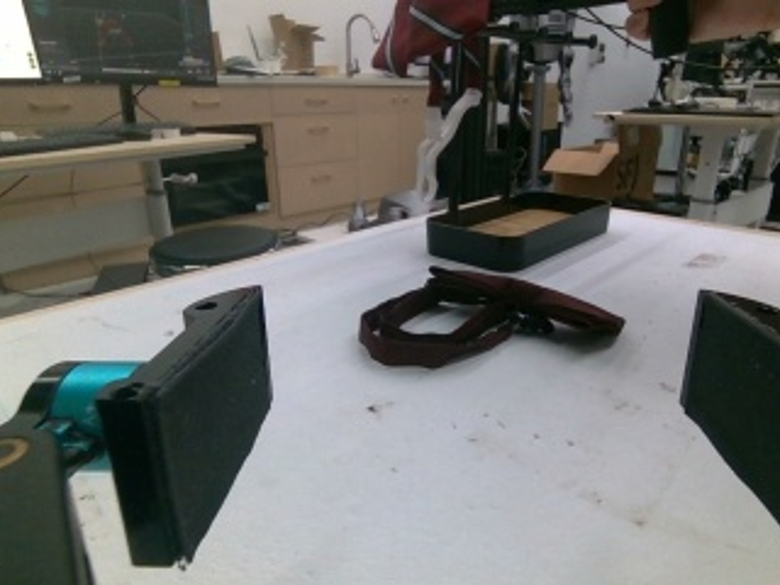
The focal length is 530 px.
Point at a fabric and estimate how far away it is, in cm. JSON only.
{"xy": [522, 305], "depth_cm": 32.1}
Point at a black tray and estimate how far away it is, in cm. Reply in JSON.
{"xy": [498, 252], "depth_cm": 42.8}
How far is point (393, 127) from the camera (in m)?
3.43
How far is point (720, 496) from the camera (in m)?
0.19
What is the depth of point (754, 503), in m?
0.19
